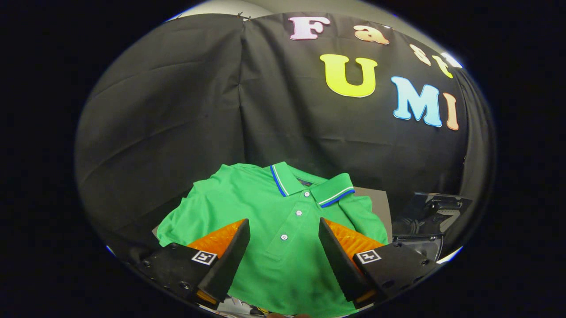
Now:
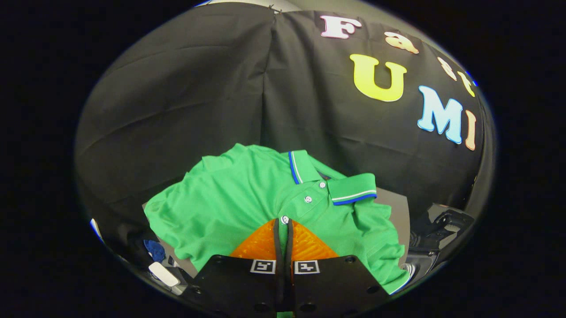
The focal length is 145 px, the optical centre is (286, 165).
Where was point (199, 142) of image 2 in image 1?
[187, 162]
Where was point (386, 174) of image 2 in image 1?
[370, 167]
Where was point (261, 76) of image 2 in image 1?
[235, 89]
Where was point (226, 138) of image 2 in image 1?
[211, 155]
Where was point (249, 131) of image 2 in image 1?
[232, 145]
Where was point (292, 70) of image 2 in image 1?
[264, 79]
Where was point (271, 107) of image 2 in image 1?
[250, 118]
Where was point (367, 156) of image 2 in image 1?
[349, 152]
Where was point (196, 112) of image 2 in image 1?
[179, 133]
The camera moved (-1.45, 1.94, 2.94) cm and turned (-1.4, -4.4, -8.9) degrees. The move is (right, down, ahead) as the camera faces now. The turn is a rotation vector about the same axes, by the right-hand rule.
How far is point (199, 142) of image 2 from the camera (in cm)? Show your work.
Match in image 1: (187, 162)
Lens distortion: too large to triangulate
Depth by eye: about 57.5 cm
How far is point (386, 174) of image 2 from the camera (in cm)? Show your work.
Match in image 1: (370, 167)
Lens distortion: too large to triangulate
Depth by eye: about 67.0 cm
